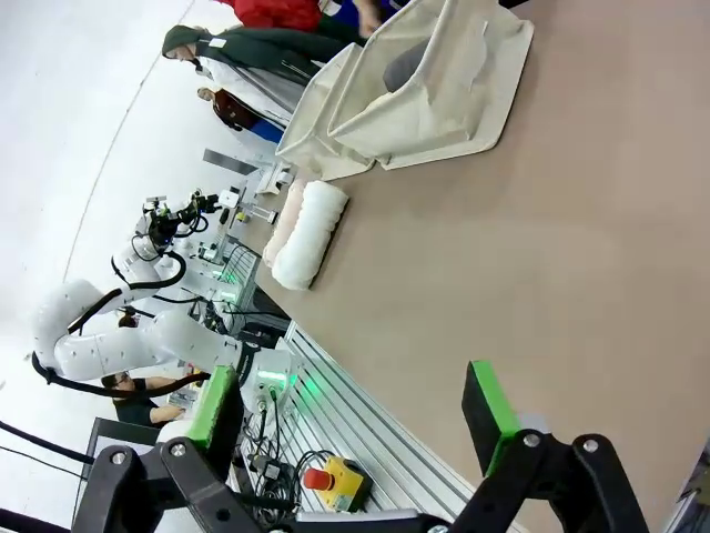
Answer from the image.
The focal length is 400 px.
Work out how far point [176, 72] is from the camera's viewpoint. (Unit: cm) 400.6cm.
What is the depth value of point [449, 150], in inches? 18.8in.
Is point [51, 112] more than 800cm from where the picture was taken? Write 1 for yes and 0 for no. 0
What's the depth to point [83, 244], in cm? 380.0cm.
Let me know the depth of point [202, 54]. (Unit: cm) 172.0cm.
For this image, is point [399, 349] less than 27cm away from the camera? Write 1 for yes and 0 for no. 0
